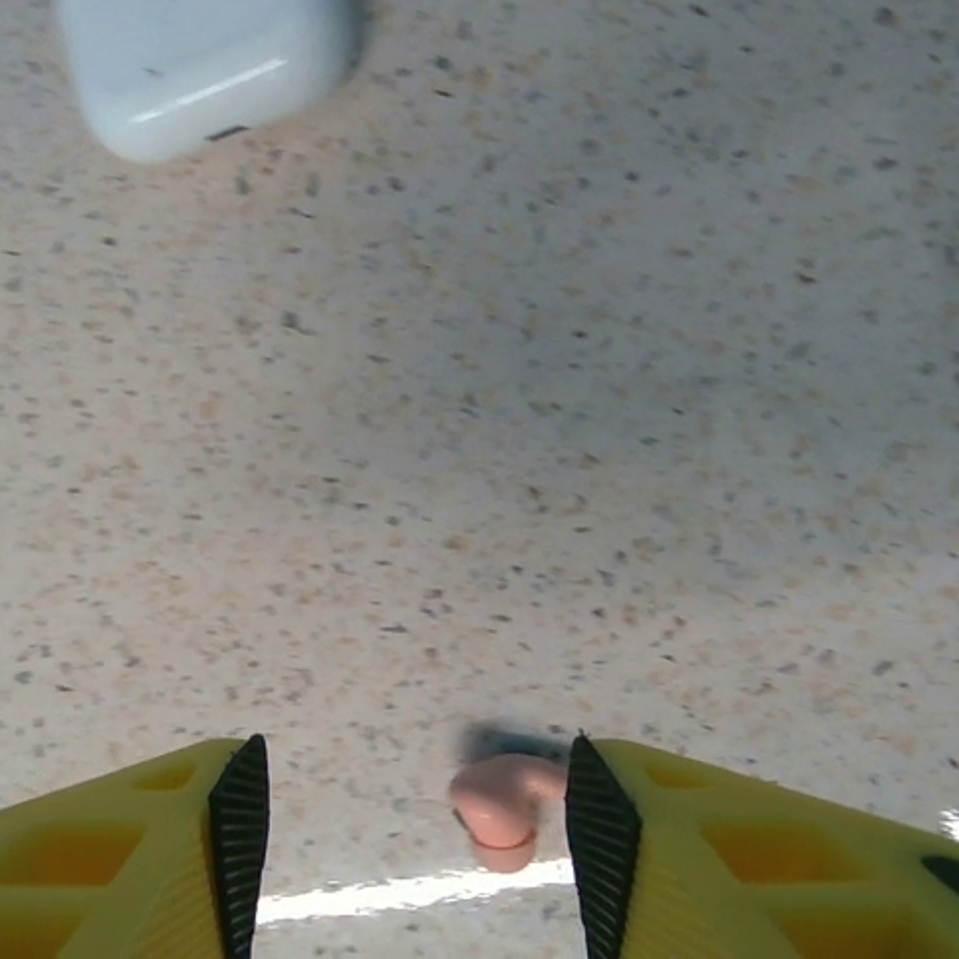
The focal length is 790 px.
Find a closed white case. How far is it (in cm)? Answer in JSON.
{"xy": [204, 70], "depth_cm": 14.5}
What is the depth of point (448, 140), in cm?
15.4
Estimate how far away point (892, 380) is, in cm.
13.6
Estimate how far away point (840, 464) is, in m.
0.139
